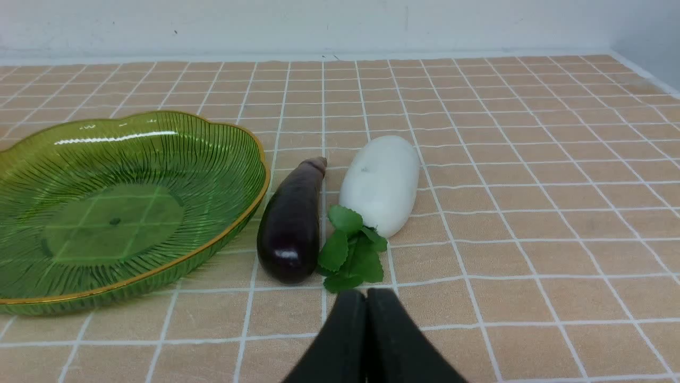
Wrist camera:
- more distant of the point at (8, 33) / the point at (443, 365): the point at (8, 33)
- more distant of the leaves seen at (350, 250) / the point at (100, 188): the point at (100, 188)
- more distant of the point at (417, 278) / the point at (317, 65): the point at (317, 65)
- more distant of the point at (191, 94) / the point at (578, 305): the point at (191, 94)
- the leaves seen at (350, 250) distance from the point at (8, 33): 679 mm
